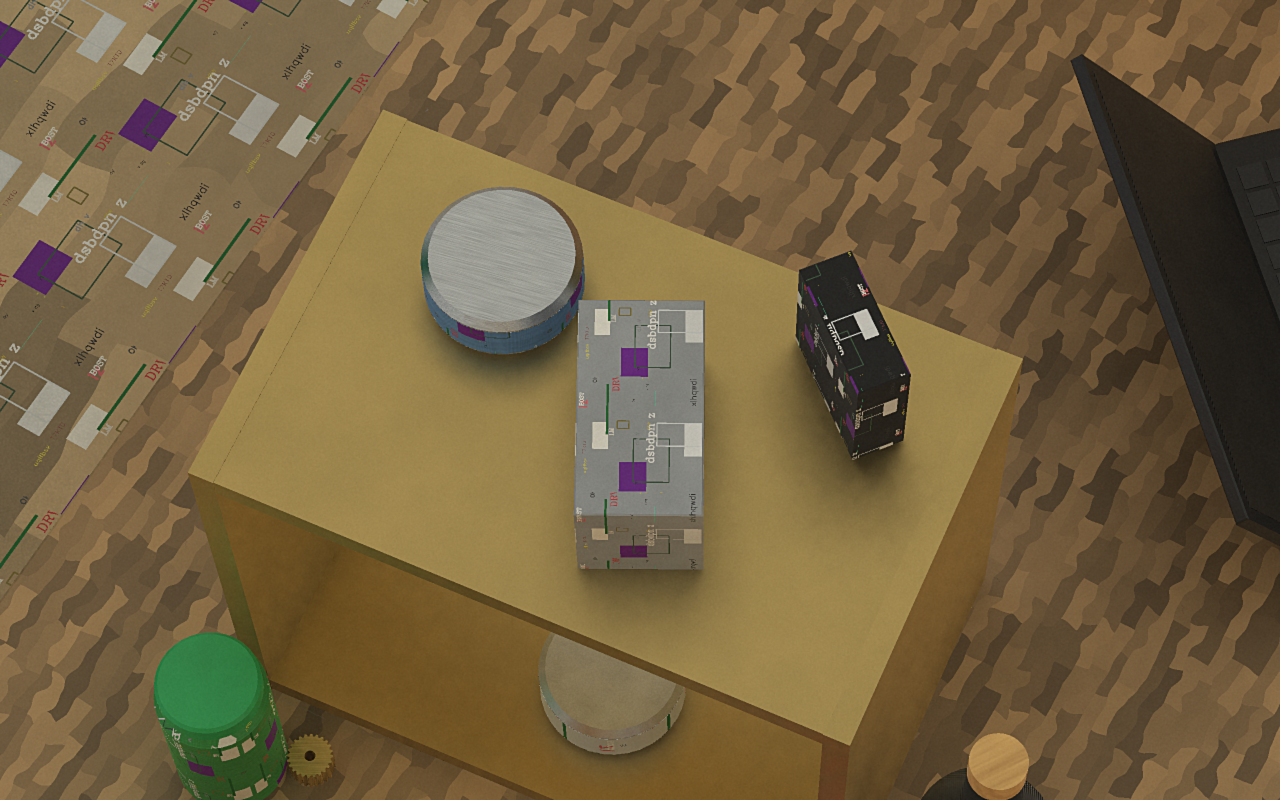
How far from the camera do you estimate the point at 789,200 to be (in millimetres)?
2417

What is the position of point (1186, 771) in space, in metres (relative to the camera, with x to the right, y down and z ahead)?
(0.317, 0.215, 2.257)

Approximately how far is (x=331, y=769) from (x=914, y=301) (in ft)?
1.51

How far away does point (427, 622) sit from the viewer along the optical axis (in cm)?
228.7

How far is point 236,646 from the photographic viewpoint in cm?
215.8

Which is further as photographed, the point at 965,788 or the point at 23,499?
the point at 23,499

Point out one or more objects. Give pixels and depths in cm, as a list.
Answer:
- box (852, 355): 194.6 cm
- can (604, 698): 222.9 cm

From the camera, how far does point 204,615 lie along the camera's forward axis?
2.31m

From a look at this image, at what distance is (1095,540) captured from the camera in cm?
231.9

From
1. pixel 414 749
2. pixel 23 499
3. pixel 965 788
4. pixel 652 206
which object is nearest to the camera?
pixel 965 788

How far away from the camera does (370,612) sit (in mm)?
2291

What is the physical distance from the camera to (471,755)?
225.2cm

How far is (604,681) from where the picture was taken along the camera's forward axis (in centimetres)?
223.3

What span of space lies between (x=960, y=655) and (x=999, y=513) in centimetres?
9.4

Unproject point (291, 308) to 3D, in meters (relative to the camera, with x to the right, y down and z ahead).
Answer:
(-0.184, -0.048, 2.052)

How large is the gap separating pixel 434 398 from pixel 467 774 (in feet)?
1.05

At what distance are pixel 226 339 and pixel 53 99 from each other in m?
1.12

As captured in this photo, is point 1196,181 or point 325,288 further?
point 1196,181
